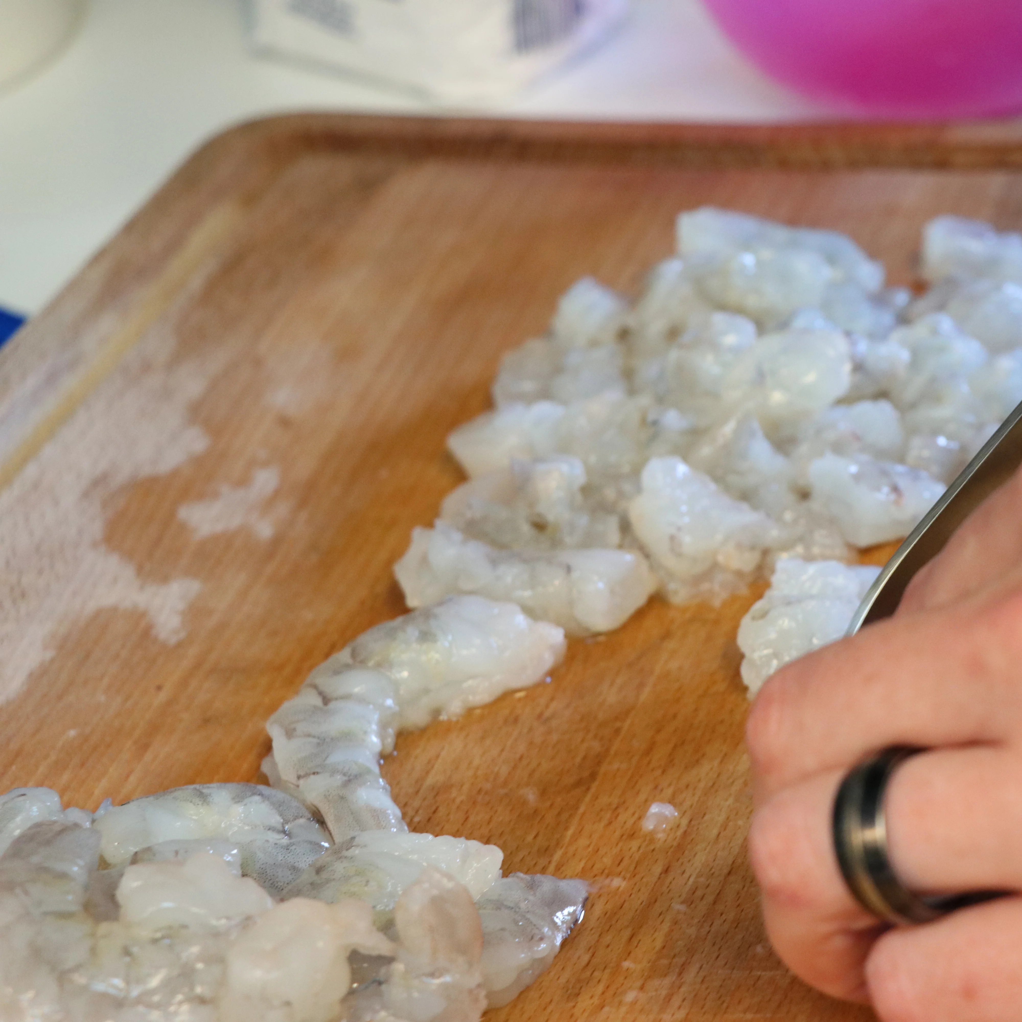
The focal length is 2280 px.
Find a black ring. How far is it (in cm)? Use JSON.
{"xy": [874, 846], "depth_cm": 27.3}
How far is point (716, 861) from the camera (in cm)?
34.2
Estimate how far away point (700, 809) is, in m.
0.353
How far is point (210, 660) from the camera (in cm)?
38.9
